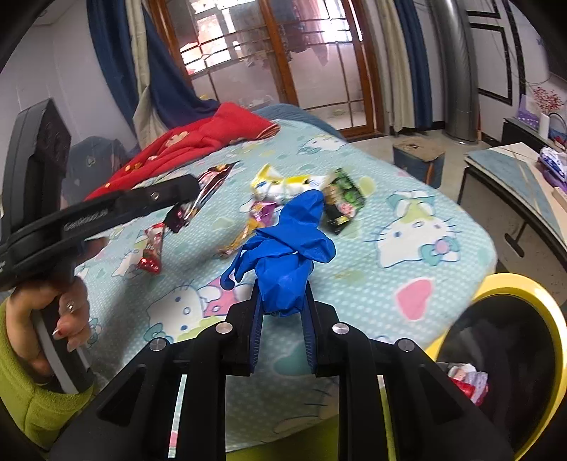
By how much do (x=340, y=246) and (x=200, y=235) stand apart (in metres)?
0.177

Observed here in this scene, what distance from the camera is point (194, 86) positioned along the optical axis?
1.383 metres

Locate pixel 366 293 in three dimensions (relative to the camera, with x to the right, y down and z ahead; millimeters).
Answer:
(64, 45, 151)

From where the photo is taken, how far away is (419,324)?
12.6cm

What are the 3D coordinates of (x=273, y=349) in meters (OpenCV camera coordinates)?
(-0.006, 0.082, 0.139)

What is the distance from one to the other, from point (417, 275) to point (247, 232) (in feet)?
0.560

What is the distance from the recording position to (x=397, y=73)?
1271 mm

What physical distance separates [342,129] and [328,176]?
195.9 centimetres

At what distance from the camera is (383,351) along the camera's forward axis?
0.067 m

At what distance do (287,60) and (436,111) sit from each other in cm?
154.5

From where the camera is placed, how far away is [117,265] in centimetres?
27.6

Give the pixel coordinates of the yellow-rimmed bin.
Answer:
(510, 287)

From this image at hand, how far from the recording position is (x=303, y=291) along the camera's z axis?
0.103 meters

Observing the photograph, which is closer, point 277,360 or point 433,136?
point 277,360

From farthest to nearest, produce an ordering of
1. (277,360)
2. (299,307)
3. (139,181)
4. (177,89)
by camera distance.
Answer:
(177,89)
(139,181)
(277,360)
(299,307)

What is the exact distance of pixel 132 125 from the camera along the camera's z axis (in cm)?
115.5

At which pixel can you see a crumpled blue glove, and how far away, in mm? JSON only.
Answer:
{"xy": [286, 245], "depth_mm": 117}

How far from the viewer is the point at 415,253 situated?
0.547 ft

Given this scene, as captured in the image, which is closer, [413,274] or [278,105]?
[413,274]
